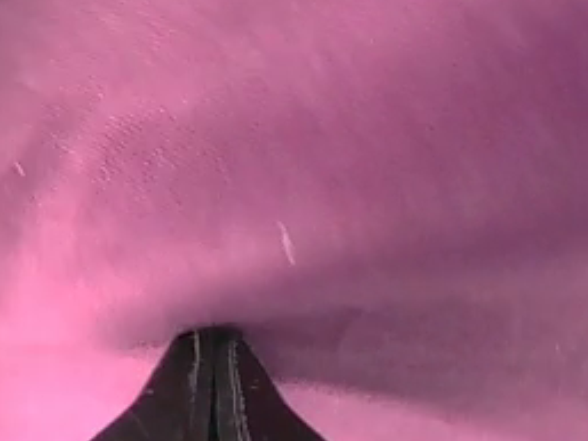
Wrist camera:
Point (236,325) — depth?
1) 3.8 in
2) 5.5 in
3) 7.9 in
2)
How long would a straight line from point (550,28) to point (74,197) be?
1) 1.9 in
2) 2.8 in
2)
Relative to the camera, is point (449,35) nearer than point (74,197)?
1) No
2) Yes
2)
Let me know the depth of point (550,28).
1) 1.9 in
2) 0.4 in
3) 4.0 in
4) 0.9 in
3)
What's the depth to point (335,300)?
1) 10.9 in
2) 5.2 in
3) 47.7 in
4) 22.8 in
2)
